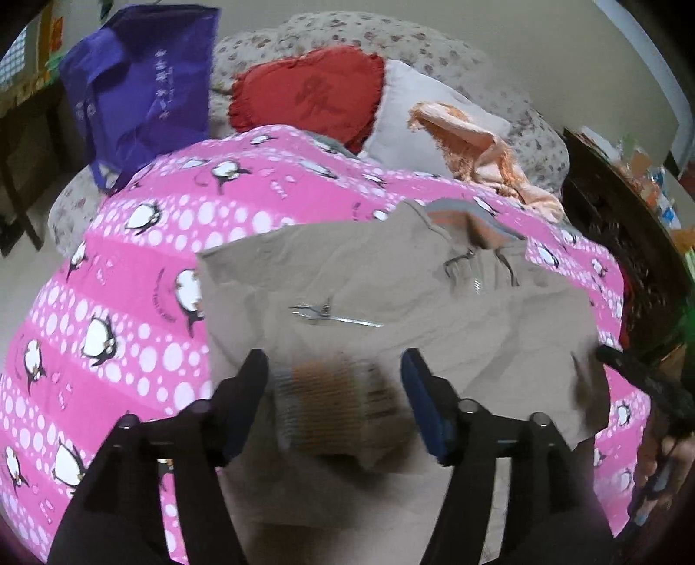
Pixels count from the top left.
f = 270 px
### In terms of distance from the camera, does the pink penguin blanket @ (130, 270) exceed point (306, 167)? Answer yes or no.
no

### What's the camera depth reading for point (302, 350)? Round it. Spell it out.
eighteen centimetres

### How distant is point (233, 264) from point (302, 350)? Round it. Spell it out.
eight centimetres

